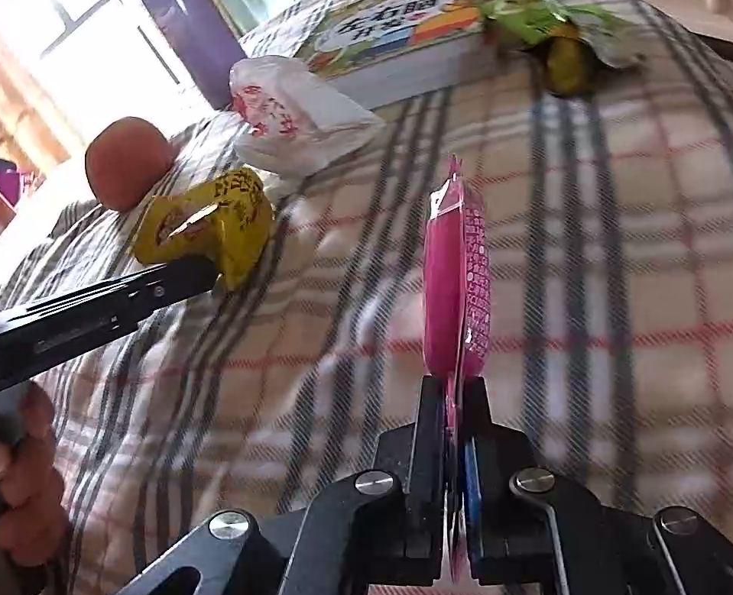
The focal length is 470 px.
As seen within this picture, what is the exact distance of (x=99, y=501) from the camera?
194 mm

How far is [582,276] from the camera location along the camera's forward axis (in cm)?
13.9

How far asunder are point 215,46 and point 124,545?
433 mm

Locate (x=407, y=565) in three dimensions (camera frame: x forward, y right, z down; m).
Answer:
(0.068, 0.005, 0.044)

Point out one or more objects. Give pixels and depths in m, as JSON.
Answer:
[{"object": "wrapper", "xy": [215, 225], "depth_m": 0.215}, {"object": "pink candy package", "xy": [459, 271], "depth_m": 0.104}]

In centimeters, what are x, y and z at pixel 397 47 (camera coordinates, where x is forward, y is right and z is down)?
(26.5, 1.5, -15.6)

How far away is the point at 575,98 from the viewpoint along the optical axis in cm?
19.1

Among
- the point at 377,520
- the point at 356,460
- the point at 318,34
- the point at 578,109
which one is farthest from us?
the point at 318,34

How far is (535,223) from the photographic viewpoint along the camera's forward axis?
16.0 centimetres

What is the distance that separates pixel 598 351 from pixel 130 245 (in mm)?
349

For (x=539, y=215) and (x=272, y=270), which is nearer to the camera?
(x=539, y=215)

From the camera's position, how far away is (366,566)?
6.9cm

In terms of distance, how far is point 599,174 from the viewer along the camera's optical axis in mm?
158

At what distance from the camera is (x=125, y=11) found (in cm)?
279.8

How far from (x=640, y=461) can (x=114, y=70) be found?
3.956 meters

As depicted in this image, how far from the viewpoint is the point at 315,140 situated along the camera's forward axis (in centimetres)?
24.3

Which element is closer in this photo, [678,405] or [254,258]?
[678,405]

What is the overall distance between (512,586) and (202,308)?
7.75 inches
